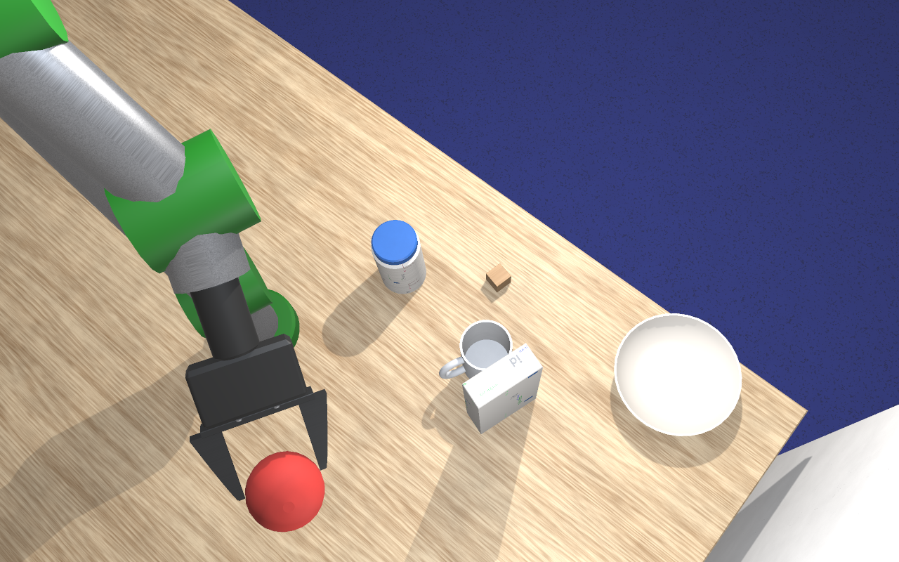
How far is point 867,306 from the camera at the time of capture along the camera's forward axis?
194.0 cm

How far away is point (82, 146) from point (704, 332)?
838mm

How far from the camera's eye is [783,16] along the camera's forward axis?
224.5 cm

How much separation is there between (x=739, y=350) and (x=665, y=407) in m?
0.915

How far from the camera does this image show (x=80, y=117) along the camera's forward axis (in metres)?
0.559

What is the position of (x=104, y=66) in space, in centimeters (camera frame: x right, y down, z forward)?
(-59.0, -36.6, 135.4)

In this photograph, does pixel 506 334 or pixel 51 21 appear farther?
pixel 506 334

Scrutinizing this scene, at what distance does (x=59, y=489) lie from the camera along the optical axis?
1.107m

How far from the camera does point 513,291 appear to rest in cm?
117.3

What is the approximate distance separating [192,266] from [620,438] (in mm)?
671

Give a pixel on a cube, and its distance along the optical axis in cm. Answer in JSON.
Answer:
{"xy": [498, 277], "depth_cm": 115.3}

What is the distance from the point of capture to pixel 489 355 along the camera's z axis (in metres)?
1.136

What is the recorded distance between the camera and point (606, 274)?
117.4 cm

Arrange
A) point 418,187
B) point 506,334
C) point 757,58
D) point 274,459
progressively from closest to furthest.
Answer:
point 274,459
point 506,334
point 418,187
point 757,58

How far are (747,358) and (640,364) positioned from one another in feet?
2.994

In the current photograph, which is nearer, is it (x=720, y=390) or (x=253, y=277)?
(x=253, y=277)

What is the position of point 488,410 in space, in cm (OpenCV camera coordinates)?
(4.8, 16.0, 97.9)

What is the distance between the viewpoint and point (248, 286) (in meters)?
0.967

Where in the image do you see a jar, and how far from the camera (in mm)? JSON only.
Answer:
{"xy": [399, 256], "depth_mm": 1062}
